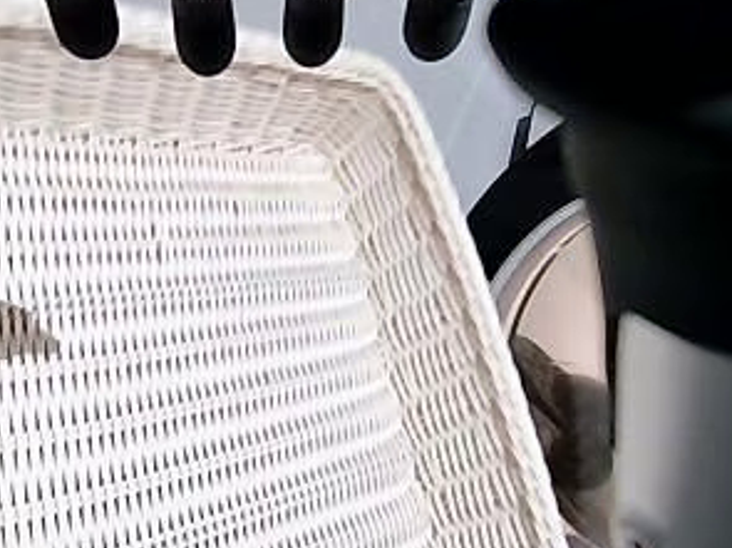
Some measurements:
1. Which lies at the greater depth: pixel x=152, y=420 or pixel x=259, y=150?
pixel x=259, y=150
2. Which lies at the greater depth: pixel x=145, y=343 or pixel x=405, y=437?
pixel x=405, y=437
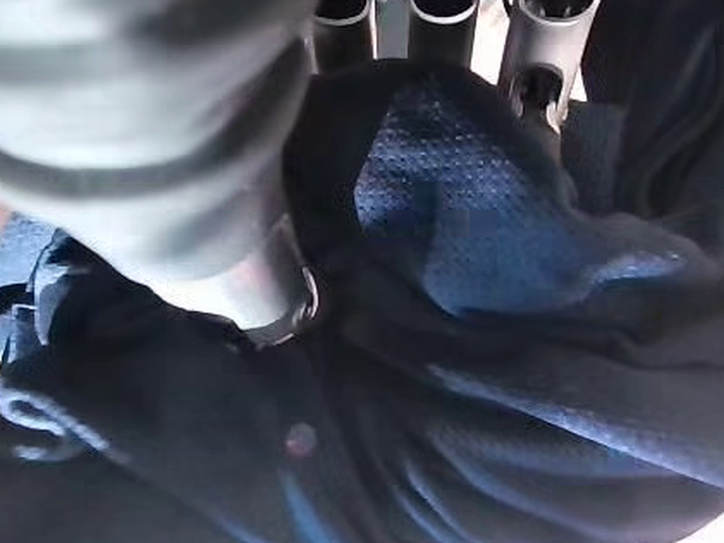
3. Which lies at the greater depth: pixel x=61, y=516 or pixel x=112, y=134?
pixel x=61, y=516
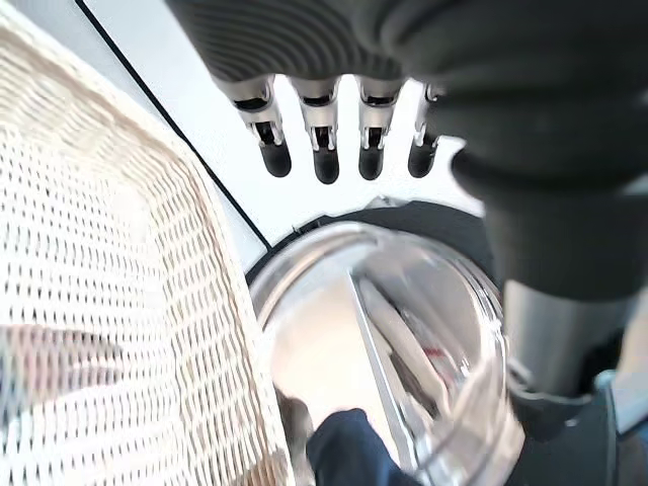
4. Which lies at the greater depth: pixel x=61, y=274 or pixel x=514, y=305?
pixel x=61, y=274
